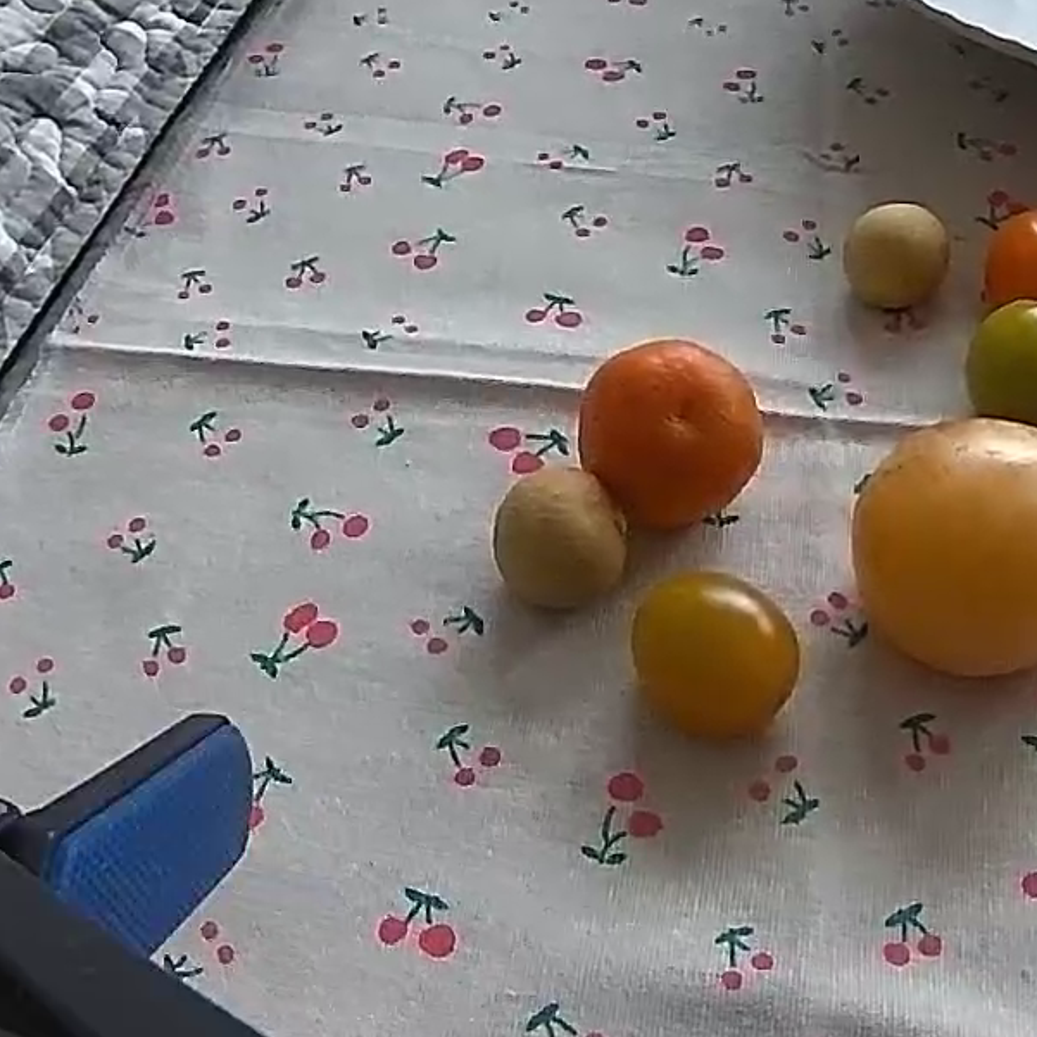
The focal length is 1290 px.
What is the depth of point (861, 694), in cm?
24.4
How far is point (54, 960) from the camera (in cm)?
7.2
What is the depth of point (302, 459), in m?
0.283
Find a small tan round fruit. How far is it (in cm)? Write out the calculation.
Position in the image: (553, 525)
Endpoints: (559, 468), (559, 609)
Size in the image = 609 - 468 = 141 px
True size: about 2.8 cm
Distance = focal length * true size / size in the image = 1290 * 2.8 / 141 = 25.6 cm
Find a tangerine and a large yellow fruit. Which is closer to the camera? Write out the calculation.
Tangerine: at (668, 416), depth: about 25.4 cm
Large yellow fruit: at (984, 534), depth: about 22.9 cm
Depths: 22.9 < 25.4
Closer to the camera: large yellow fruit
